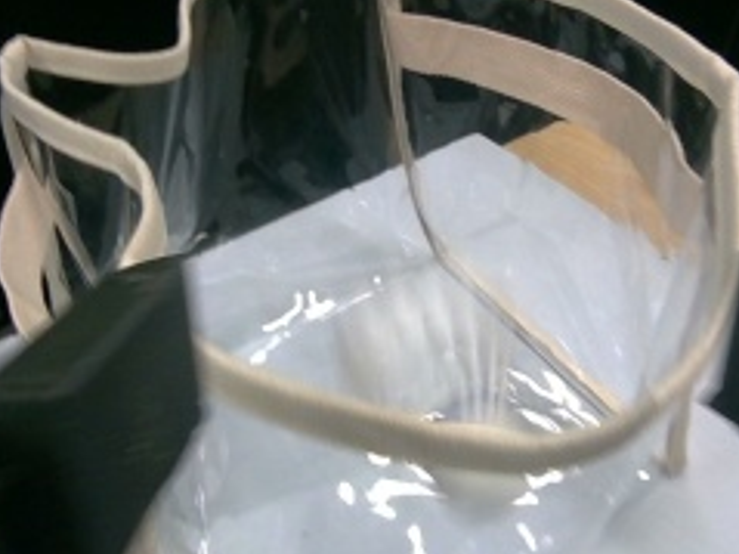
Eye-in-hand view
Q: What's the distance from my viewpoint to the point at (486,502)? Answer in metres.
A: It's 0.317 m away.
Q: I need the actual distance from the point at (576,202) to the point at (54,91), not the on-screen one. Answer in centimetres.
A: Best guess: 34.5 cm.
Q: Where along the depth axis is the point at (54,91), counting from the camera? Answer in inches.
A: Around 10.8 in.
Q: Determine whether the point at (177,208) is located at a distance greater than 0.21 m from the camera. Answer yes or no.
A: Yes
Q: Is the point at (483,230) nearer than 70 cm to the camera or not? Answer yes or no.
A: Yes
